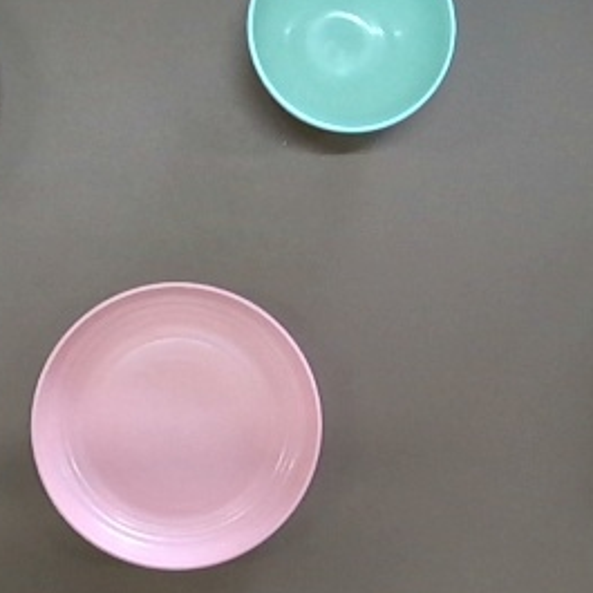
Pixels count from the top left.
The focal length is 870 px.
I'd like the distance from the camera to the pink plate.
That's 61.7 cm.

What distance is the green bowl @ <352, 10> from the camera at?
Estimated at 59.7 cm.

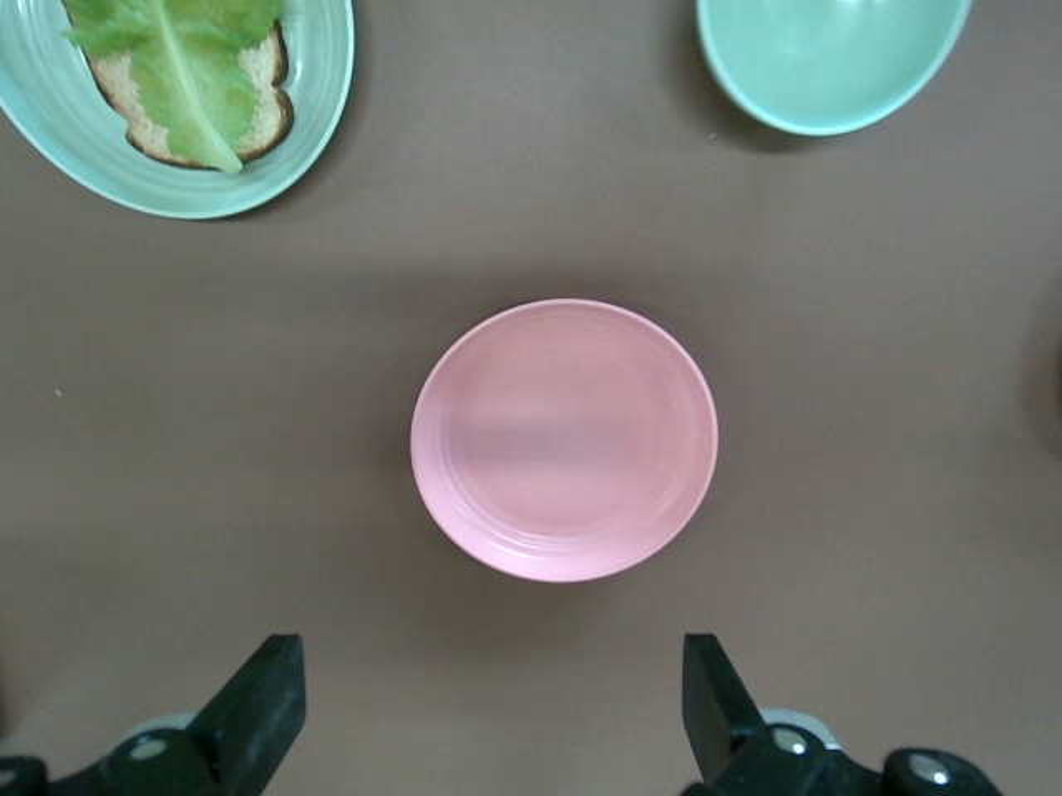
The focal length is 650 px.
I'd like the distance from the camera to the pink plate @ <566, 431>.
That's 43.8 cm.

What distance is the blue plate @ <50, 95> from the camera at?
Estimated at 35.0 cm.

